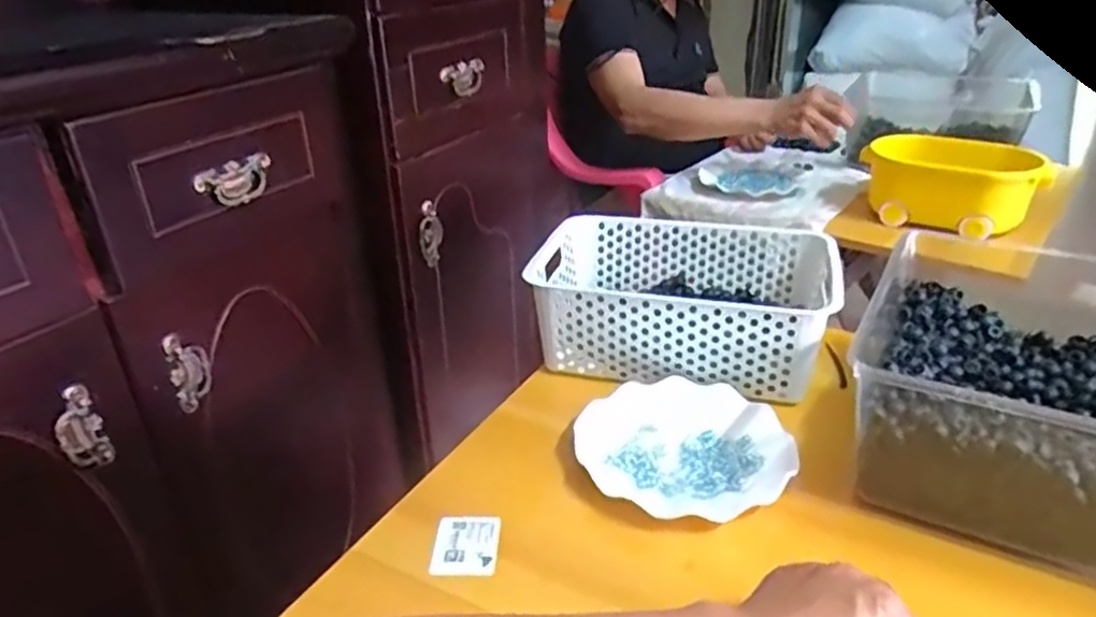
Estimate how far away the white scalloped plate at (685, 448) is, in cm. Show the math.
Edges: (573, 443), (799, 454)
True size ≈ 20.5 cm
Size in the image = sqrt((799 - 573)^2 + (454 - 443)^2) = 226 px
Focal length ≈ 720 px
Depth = focal length * true size / size in the image = 720 * 20.5 / 226 = 65.3 cm
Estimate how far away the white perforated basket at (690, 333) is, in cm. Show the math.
Edges: (521, 277), (843, 303)
True size ≈ 35.6 cm
Size in the image = sqrt((843 - 521)^2 + (303 - 277)^2) = 323 px
Depth = focal length * true size / size in the image = 720 * 35.6 / 323 = 79.4 cm
